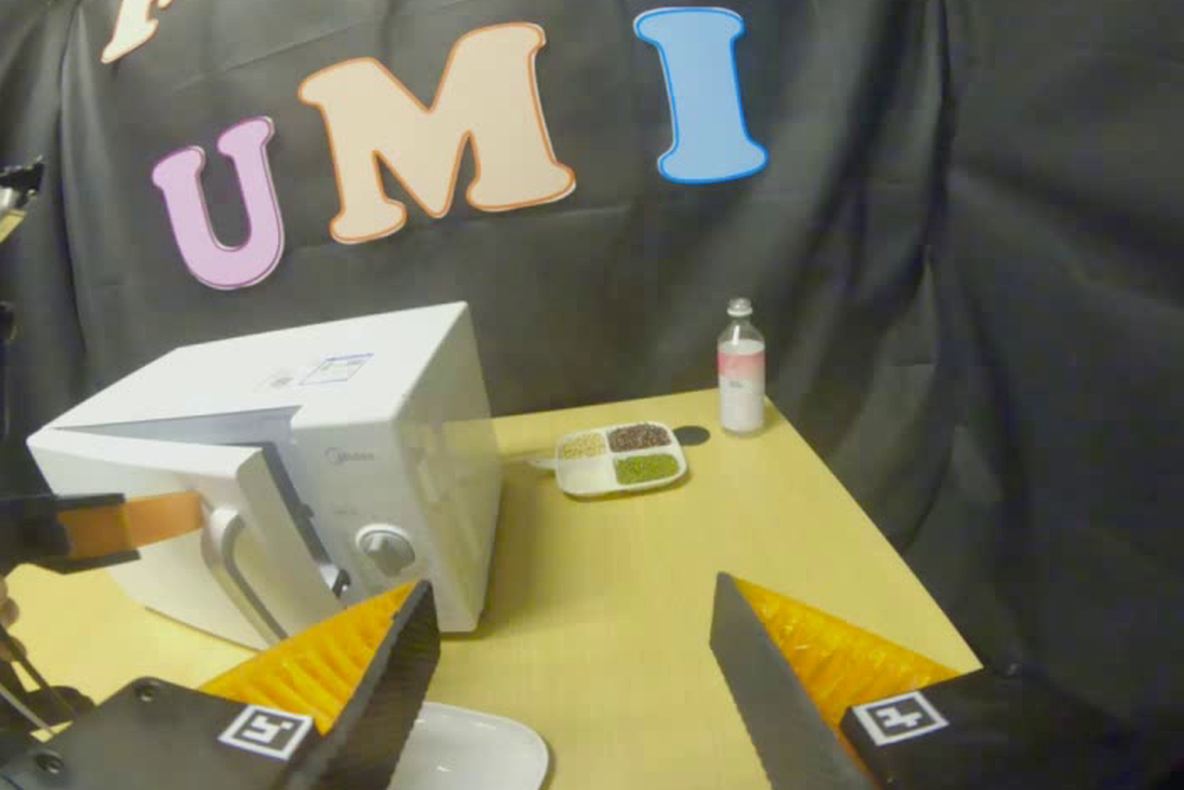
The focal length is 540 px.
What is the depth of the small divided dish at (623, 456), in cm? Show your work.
Actual span ≈ 16.2 cm
Edges: (551, 471), (683, 450)
Span in pixels = sqrt((683 - 551)^2 + (471 - 450)^2) = 134 px
Distance from the camera = focal length * actual span / span in pixels = 540 * 16.2 / 134 = 65.3 cm
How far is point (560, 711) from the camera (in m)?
0.317
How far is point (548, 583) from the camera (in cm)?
46.4
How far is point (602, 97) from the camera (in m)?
0.627
